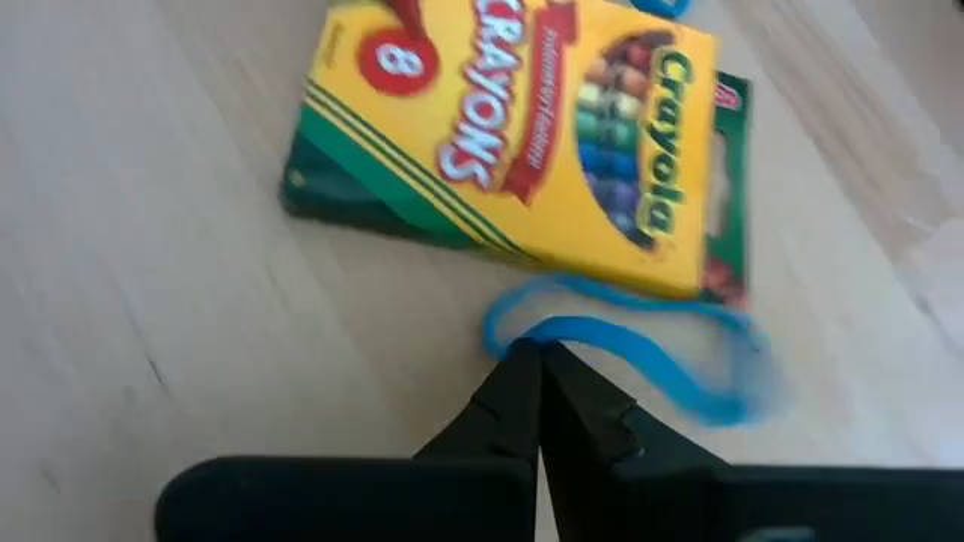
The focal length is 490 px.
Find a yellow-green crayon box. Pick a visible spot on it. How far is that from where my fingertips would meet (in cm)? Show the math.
Where the fingertips would meet: pixel (531, 360), depth ≈ 11.0 cm
Yellow-green crayon box: pixel (506, 122), depth ≈ 11.2 cm
Forward = object depth - fingertip depth = 11.2 - 11.0 = 0.2 cm
Right of the fingertips ≈ -0.5 cm
Down from the fingertips ≈ -5.4 cm
Straight-line distance = √(forward² + right² + down²) = √(0.2² + (-0.5)² + (-5.4)²) = 5.4 cm
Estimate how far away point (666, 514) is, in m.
0.04
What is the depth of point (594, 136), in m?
0.12
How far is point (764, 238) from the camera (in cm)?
13.5
